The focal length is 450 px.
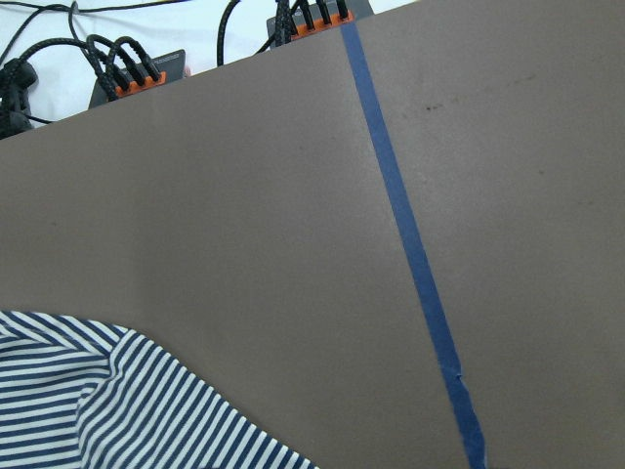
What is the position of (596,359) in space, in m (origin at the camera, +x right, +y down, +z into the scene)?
(0.134, 0.060, 0.214)

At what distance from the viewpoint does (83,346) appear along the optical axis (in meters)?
0.26

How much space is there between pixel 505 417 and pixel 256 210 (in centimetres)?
17.0

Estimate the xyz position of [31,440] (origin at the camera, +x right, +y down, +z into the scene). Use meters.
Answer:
(-0.157, 0.115, 0.249)

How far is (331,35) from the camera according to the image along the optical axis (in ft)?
0.98

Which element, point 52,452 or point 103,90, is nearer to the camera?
point 52,452

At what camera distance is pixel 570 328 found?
8.66 inches

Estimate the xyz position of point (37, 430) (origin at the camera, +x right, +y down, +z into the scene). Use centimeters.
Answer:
(-15.4, 11.0, 25.0)

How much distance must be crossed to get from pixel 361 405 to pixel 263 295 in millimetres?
78

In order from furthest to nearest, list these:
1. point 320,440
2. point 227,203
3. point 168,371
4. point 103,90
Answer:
point 103,90, point 227,203, point 168,371, point 320,440

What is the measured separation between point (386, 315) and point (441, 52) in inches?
6.50

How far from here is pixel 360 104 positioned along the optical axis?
278 mm

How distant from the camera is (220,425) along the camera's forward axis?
9.28 inches

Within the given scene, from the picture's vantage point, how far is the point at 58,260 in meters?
0.28

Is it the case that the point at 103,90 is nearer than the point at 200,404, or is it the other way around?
the point at 200,404

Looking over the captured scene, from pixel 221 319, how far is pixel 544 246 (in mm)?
177

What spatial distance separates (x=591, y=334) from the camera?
217mm

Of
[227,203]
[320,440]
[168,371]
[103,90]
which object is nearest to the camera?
[320,440]

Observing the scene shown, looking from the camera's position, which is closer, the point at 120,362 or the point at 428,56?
the point at 120,362

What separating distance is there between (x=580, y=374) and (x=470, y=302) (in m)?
0.06

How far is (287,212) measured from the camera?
0.872 feet

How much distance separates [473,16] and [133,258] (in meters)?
0.26

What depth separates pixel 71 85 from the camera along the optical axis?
1.474 ft
